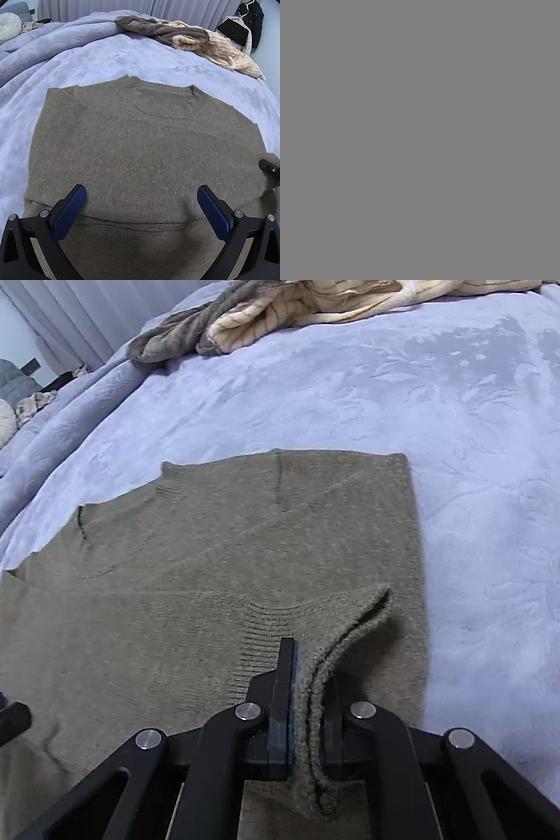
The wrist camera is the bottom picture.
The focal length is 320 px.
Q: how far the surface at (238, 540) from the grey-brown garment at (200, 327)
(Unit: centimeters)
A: 42.7 cm
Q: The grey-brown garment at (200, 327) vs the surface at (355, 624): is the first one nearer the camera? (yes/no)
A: No
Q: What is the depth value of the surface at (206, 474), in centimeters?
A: 23.1 cm
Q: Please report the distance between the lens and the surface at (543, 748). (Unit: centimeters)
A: 7.6 cm
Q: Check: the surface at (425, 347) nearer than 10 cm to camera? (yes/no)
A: No
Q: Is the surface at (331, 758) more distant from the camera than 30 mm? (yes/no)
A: Yes
